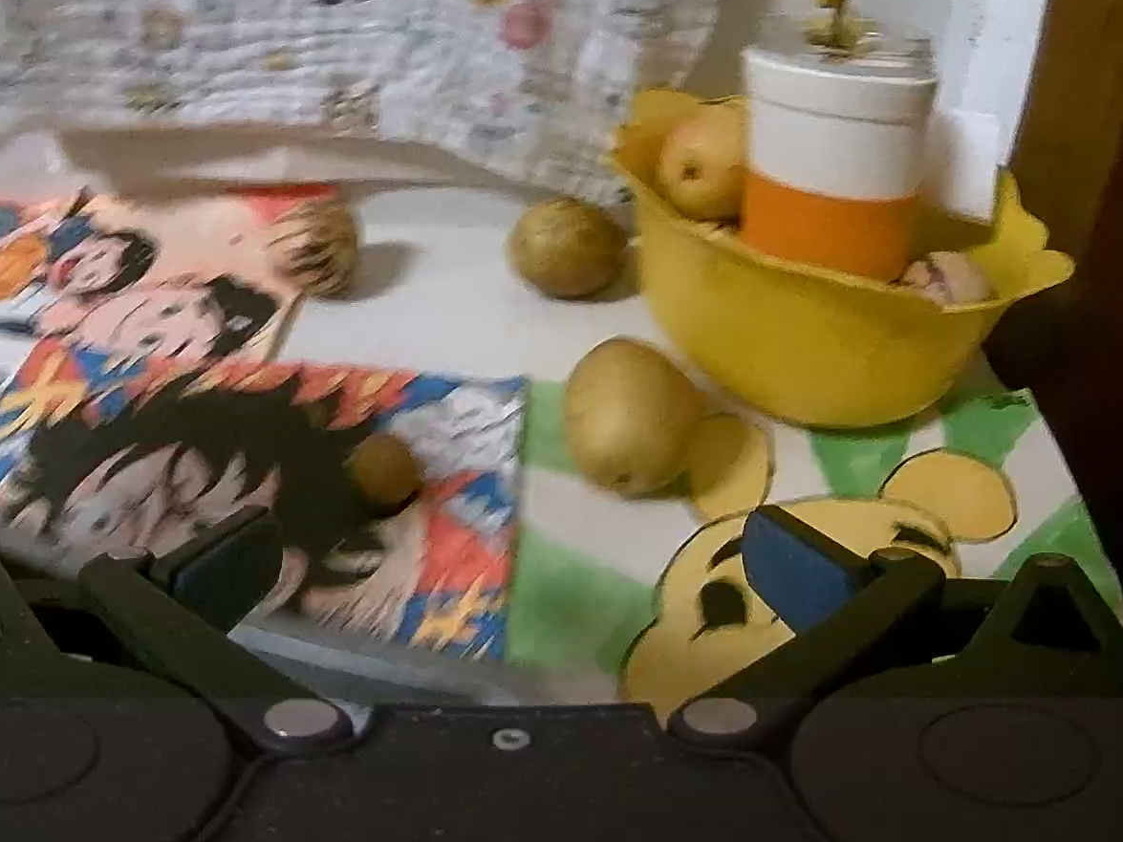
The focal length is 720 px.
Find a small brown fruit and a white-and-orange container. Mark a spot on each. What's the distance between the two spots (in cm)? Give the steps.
Small brown fruit: at (385, 470), depth: about 26.1 cm
White-and-orange container: at (832, 160), depth: about 24.7 cm
Gap in the image plane: about 20.5 cm
Depth gap = 26.1 - 24.7 = 1.4 cm
Distance = sqrt(gap in the image plane^2 + depth gap^2) = sqrt(20.5^2 + 1.4^2) = 20.5 cm
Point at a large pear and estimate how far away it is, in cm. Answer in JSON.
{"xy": [628, 413], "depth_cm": 24.9}
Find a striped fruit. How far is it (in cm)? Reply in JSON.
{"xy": [317, 246], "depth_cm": 35.3}
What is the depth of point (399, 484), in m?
0.261
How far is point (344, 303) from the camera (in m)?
0.379
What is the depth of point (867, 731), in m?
0.048
